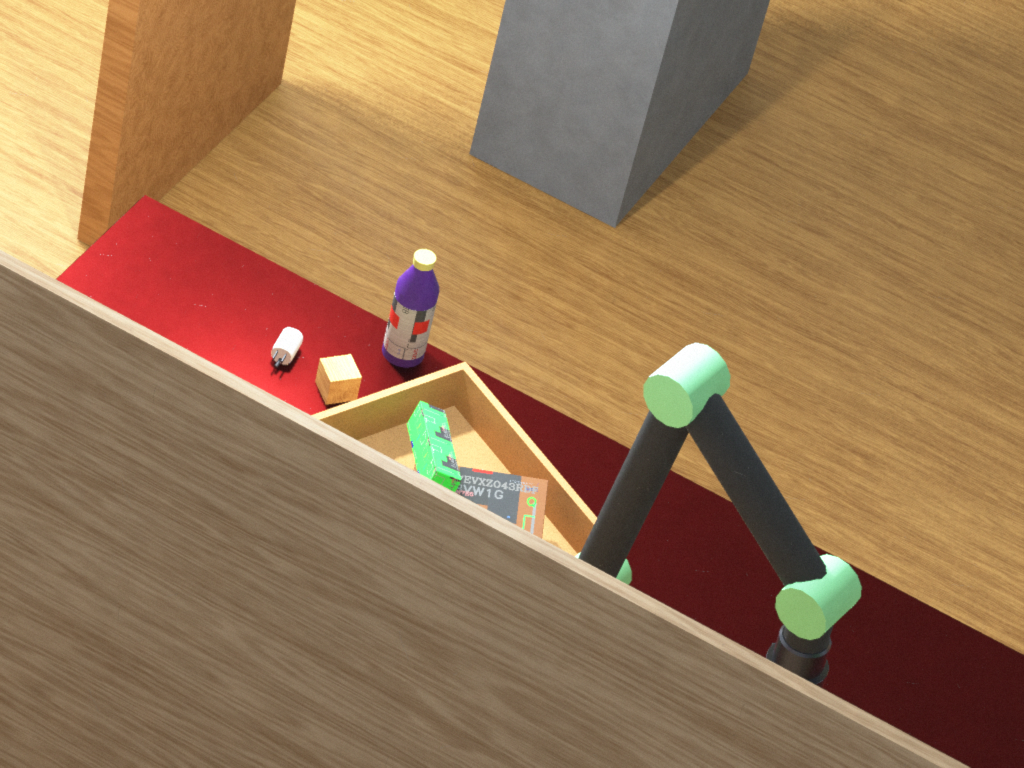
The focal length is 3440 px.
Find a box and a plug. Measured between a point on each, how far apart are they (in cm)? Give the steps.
Box: at (433, 446), depth ≈ 454.1 cm
Plug: at (286, 346), depth ≈ 475.8 cm
Gap in the image plane ≈ 24.8 cm
Depth gap = 475.8 − 454.1 = 21.7 cm
Total distance = √(gap in the image plane² + depth gap²) = √(24.8² + 21.7²) = 33.0 cm
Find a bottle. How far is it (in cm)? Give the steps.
Position in the image: (412, 312)
Edges: (392, 303), (434, 312)
Apparent span = √((434 − 392)² + (312 − 303)²) = 43 px
Physical span ≈ 5.9 cm
Depth = focal length × physical span / apparent span = 3440 × 5.9 / 43 = 472.0 cm
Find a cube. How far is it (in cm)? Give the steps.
Position in the image: (338, 379)
Edges: (335, 357), (341, 401)
Apparent span = √((341 − 335)² + (401 − 357)²) = 44 px
Physical span ≈ 6.0 cm
Depth = focal length × physical span / apparent span = 3440 × 6.0 / 44 = 469.1 cm
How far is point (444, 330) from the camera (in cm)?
595.1
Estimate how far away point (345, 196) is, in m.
6.149
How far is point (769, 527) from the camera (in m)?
4.109
